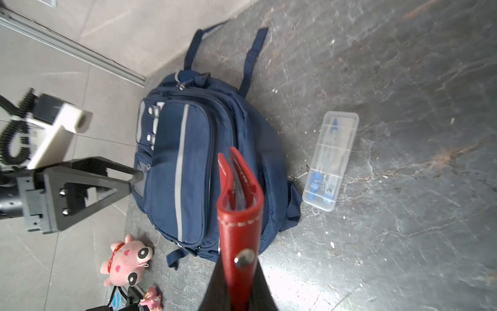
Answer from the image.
What size is the plastic case at (330,161) along its longest edge? [cm] Tell me briefly. -> A ruler laid along the plastic case at (330,161) would read about 12.7 centimeters.
